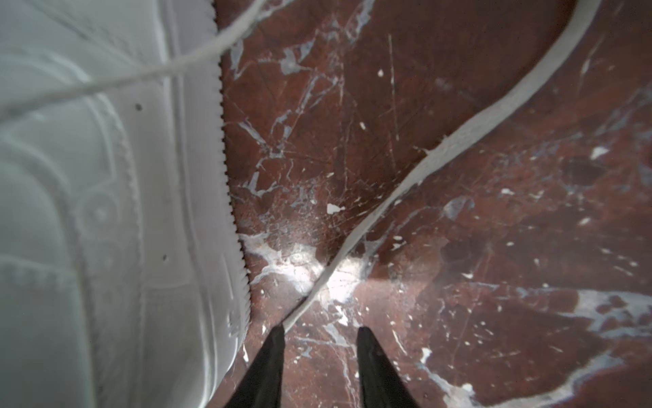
from the fingertips, is the white sneaker under 0.05 meters away -> No
